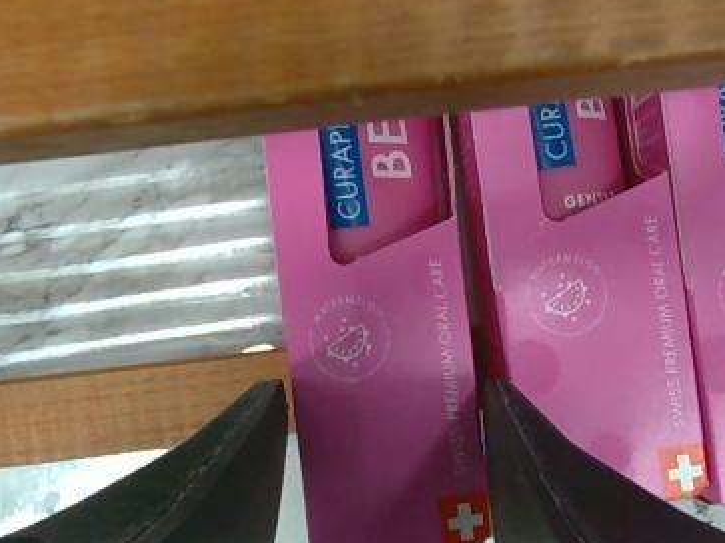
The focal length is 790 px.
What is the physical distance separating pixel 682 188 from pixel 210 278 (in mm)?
118

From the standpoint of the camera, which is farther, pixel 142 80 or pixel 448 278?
pixel 448 278

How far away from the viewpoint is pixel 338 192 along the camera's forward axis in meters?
0.152

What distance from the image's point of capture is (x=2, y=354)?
20.8 centimetres

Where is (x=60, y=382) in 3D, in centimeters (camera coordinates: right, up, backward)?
(-6.9, -2.6, -18.3)

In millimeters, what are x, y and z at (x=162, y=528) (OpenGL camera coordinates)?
(-21, -27, -83)

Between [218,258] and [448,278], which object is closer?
[448,278]

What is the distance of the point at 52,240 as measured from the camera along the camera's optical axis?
0.208 metres

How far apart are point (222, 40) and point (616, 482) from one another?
7.0 cm

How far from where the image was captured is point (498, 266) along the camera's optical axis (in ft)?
0.484

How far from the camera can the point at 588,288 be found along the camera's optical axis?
14.7cm

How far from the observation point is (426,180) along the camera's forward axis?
0.154 metres

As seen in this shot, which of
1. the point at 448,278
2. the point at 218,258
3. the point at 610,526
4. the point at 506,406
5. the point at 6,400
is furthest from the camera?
the point at 218,258

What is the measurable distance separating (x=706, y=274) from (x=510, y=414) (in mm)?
54

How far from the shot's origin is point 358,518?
0.477 feet

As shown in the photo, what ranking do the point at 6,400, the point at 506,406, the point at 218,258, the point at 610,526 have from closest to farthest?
the point at 610,526 → the point at 506,406 → the point at 6,400 → the point at 218,258

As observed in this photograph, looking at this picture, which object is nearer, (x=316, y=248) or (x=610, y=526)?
(x=610, y=526)

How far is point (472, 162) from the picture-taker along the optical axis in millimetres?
152

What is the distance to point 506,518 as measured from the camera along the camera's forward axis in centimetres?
11.6

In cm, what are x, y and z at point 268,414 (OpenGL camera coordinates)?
(-1.6, -2.4, -13.3)

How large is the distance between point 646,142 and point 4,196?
0.158 m
